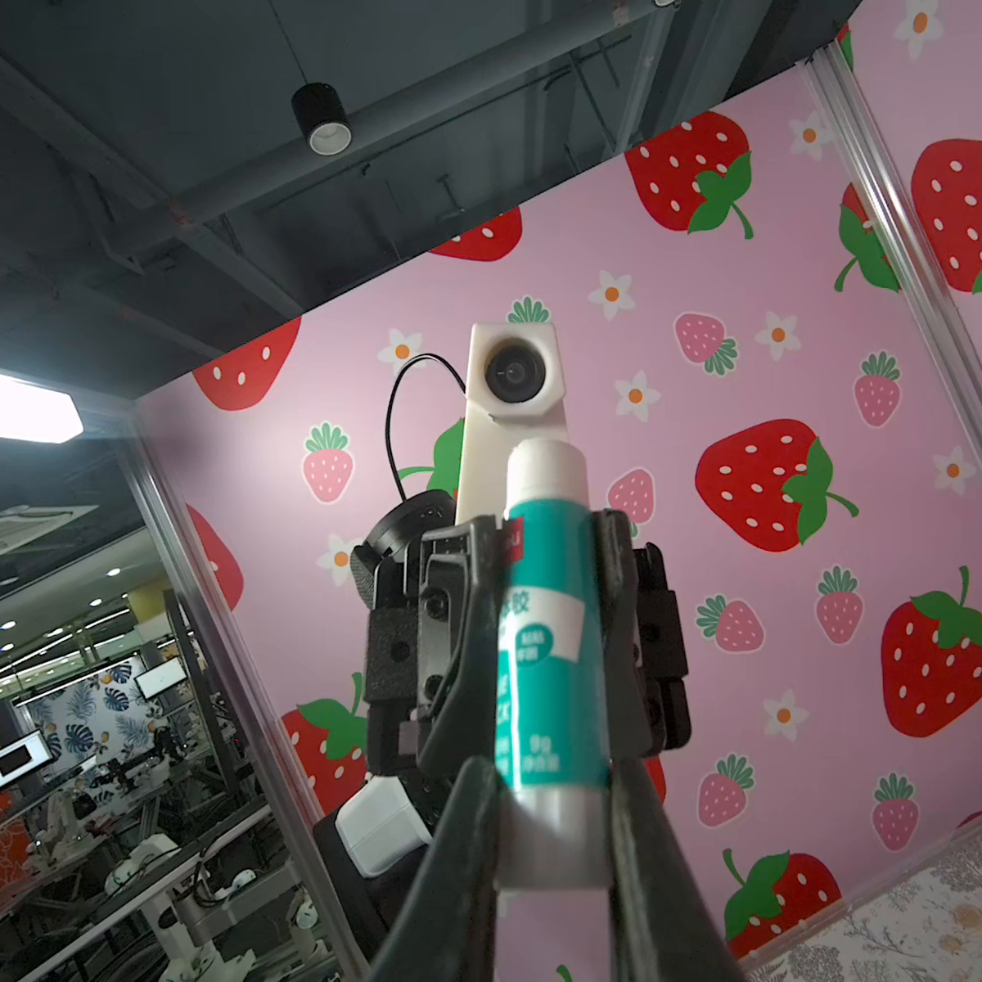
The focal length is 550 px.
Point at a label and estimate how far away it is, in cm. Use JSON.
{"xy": [551, 713], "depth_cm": 9.1}
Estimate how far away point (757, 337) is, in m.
0.73
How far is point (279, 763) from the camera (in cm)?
67.2
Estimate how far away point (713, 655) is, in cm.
71.9
